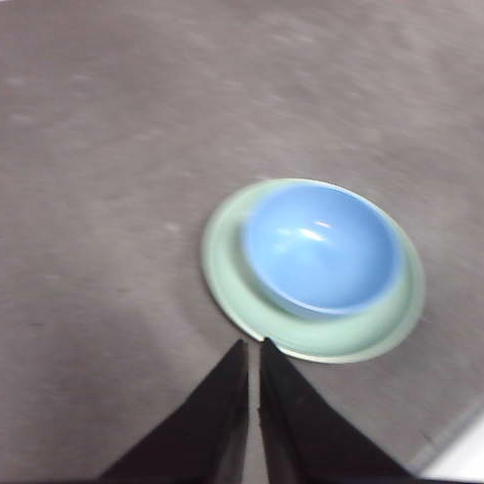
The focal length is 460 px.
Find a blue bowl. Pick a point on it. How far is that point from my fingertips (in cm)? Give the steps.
Where the fingertips would meet: at (258, 352), depth ≈ 12.3 cm
Blue bowl: at (322, 249), depth ≈ 45.3 cm
Ahead = object depth - fingertip depth = 45.3 - 12.3 = 33.0 cm
Right of the fingertips ≈ 6.6 cm
Down from the fingertips ≈ -2.3 cm
Total distance = √(ahead² + right² + down²) = √(33.0² + 6.6² + (-2.3)²) = 33.7 cm
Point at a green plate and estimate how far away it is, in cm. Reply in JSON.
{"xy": [364, 335], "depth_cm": 40.6}
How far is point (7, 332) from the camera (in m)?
0.379
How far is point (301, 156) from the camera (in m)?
0.545
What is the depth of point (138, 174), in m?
0.500
